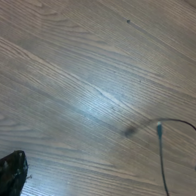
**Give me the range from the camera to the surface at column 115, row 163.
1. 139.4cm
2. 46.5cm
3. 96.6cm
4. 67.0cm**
2

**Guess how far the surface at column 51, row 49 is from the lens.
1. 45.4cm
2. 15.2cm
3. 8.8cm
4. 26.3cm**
1

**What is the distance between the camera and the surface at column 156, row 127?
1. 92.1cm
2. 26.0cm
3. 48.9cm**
3

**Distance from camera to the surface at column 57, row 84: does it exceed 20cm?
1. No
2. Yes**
2

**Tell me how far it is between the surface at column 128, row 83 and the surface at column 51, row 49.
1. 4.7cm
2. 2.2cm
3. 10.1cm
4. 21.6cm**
4

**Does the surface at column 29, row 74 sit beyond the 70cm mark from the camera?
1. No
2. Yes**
1

